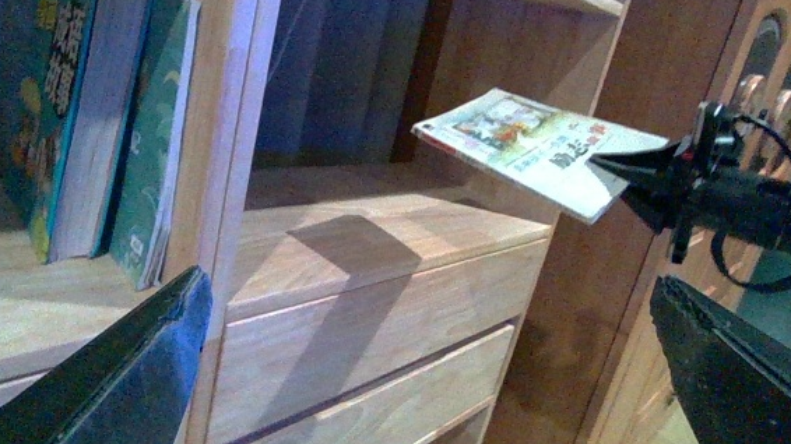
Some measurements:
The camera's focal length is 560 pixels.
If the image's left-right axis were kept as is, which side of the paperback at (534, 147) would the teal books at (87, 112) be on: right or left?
left
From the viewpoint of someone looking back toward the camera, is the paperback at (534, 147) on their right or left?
left
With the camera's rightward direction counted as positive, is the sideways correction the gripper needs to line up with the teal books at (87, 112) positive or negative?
negative
